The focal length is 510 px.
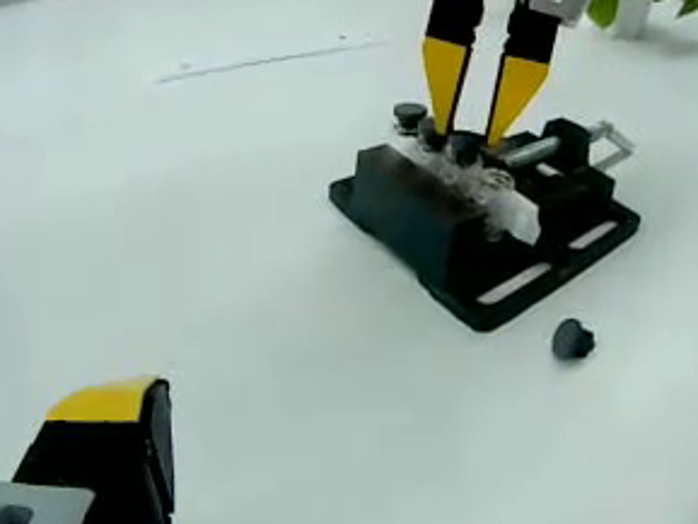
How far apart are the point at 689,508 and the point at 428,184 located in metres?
0.186

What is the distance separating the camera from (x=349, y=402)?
0.650 ft

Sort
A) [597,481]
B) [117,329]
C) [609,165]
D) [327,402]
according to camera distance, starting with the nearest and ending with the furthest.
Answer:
[597,481] < [327,402] < [117,329] < [609,165]

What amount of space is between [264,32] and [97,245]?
424mm

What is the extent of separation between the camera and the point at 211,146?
13.98 inches

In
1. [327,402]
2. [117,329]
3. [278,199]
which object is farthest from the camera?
[278,199]

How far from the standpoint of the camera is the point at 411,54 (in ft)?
1.771

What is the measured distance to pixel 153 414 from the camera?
0.100 metres

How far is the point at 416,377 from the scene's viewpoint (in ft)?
0.679

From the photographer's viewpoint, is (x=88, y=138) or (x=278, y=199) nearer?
(x=278, y=199)

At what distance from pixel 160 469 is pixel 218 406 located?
0.103 metres

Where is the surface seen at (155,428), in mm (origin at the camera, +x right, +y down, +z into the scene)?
(-42, 36, 99)

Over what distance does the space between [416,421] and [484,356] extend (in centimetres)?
4.6

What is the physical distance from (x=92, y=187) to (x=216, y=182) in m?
0.088

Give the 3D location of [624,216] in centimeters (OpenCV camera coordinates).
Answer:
(17.2, -2.5, 28.7)

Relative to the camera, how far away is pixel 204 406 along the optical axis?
19.4 centimetres

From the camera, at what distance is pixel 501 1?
2.670 feet

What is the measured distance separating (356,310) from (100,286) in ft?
0.433

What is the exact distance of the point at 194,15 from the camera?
2.150ft

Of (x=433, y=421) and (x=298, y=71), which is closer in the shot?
(x=433, y=421)

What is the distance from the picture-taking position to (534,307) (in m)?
0.237

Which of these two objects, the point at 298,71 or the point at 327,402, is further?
the point at 298,71

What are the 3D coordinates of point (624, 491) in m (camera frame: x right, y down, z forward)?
(0.096, 0.091, 0.158)
